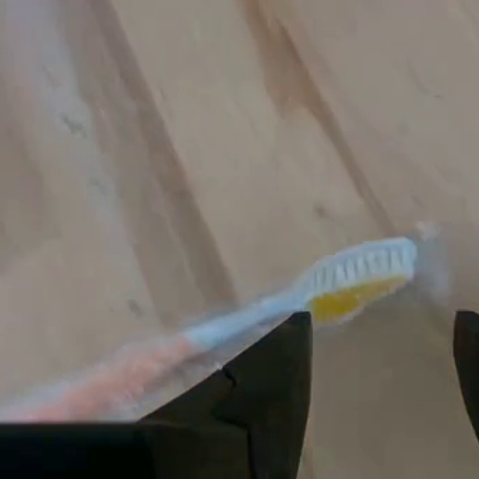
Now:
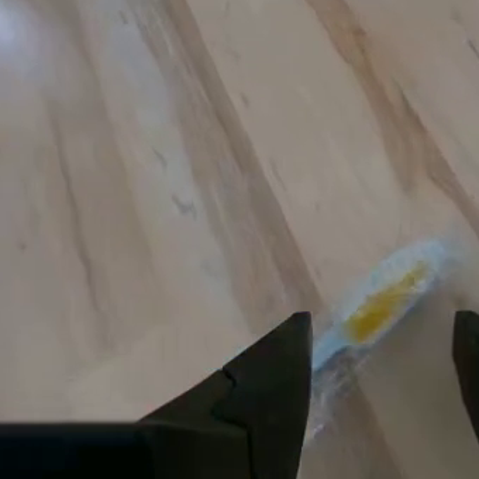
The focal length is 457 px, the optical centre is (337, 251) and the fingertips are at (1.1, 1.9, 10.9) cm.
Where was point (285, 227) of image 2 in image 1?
[171, 149]
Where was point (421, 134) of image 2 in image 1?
[298, 65]
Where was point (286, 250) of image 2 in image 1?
[172, 171]
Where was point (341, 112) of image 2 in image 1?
[226, 39]
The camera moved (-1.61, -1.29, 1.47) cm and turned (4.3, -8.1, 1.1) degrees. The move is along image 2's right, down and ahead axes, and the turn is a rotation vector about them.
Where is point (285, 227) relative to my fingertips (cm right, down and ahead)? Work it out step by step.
Match in image 1: (171, 149)
Lens distortion: small
Without the rotation = (171, 149) rotated by (-4.3, 8.1, -1.1) degrees = (241, 190)
Disparity in x = 241 − 285 = -44 px
Pixels from centre = 241 − 337 = -96 px
Depth = (focal length × move right − pixels from centre × move ahead) / disparity = (457 × (-1.61) − (-96) × 1.47) / (-44) = (-735.77 − (-141.12)) / (-44) = -594.65 / (-44) = 13.5 cm
Right of the camera = (x − centre x) × depth / focal length = (285 − 337) × 13.5 / 457 = -1.5 cm
Down from the camera = (y − centre y) × depth / focal length = (227 − 251) × 13.5 / 457 = -0.7 cm
Offset = (right, down, depth) − fingertips = (-1.5, -0.7, 13.5) − (1.1, 1.9, 10.9) = (-2.6, -2.6, 2.6) cm
If I closed now, would that point be between the fingertips? no
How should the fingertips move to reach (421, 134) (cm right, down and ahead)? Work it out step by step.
Match in image 1: (298, 65)
Lens distortion: small
Without the rotation = (298, 65) rotated by (-4.3, 8.1, -1.1) degrees = (360, 104)
Disparity in x = 360 − 421 = -61 px
Pixels from centre = 360 − 337 = 23 px
Depth = (focal length × move right − pixels from centre × move ahead) / disparity = (457 × (-1.61) − 23 × 1.47) / (-61) = (-735.77 − 33.81) / (-61) = -769.58 / (-61) = 12.6 cm
Right of the camera = (x − centre x) × depth / focal length = (421 − 337) × 12.6 / 457 = 2.3 cm
Down from the camera = (y − centre y) × depth / focal length = (134 − 251) × 12.6 / 457 = -3.2 cm
Offset = (right, down, depth) − fingertips = (2.3, -3.2, 12.6) − (1.1, 1.9, 10.9) = (1.2, -5.1, 1.7) cm
If I closed now, would that point be between the fingertips? no
